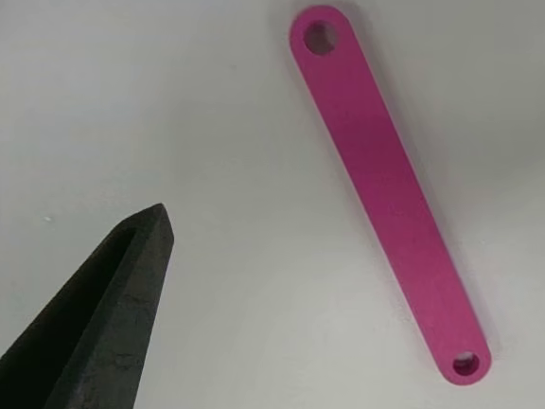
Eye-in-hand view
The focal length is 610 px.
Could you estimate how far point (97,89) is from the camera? Around 7.3 inches.
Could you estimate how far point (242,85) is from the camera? Around 7.2 inches.
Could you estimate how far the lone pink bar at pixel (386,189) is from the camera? Around 7.2 inches.
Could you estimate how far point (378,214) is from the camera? Around 7.3 inches.
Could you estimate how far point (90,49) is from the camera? Around 7.2 inches.
